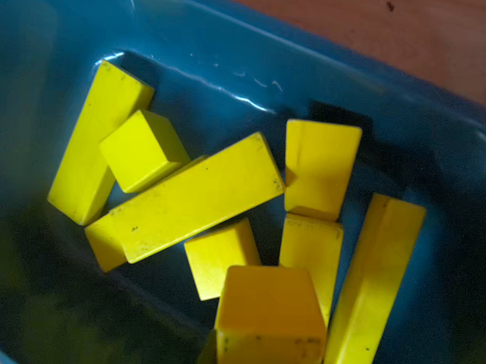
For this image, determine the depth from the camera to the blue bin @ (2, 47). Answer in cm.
Approximately 13.3 centimeters
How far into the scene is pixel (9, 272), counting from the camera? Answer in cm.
Approximately 14.9 centimeters
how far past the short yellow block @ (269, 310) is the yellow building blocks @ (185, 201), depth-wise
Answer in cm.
Approximately 6.1 centimeters
